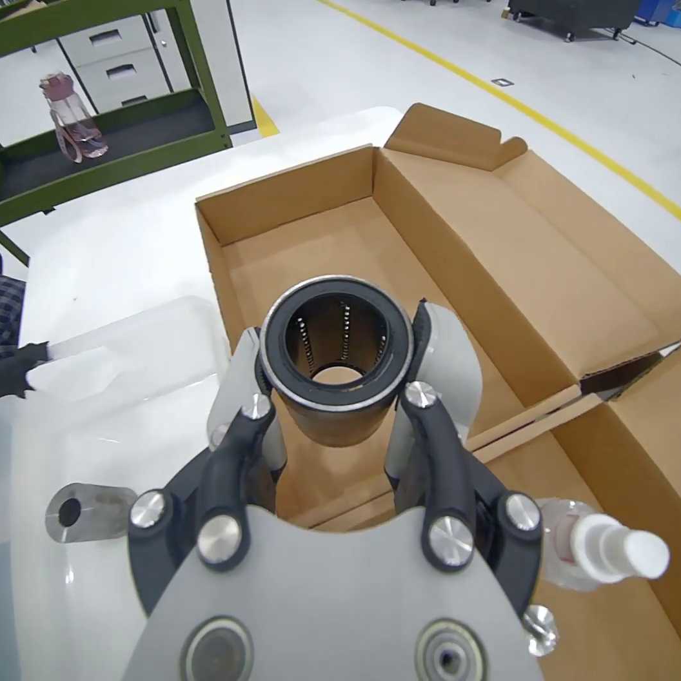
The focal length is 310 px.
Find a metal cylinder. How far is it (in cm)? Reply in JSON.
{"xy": [86, 513], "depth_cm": 19.8}
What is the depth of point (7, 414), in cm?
29.0
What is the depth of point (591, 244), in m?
0.355
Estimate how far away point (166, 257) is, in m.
0.382
